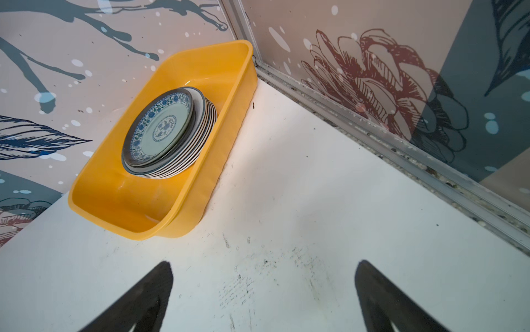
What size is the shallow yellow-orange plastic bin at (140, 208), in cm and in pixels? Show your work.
Real span ~ 35.1 cm
Opposite edges: (120, 234), (215, 44)
Span in pixels = sqrt((215 - 120)**2 + (234 - 44)**2) = 212 px
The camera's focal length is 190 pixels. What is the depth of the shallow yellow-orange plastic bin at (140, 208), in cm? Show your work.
Depth = focal length * real span / span in pixels = 190 * 35.1 / 212 = 31.5 cm
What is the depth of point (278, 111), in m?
0.334
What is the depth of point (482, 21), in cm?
13.8
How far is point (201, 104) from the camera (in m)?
0.320
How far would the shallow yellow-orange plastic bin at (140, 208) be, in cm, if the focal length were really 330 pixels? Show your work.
Depth = focal length * real span / span in pixels = 330 * 35.1 / 212 = 54.6 cm
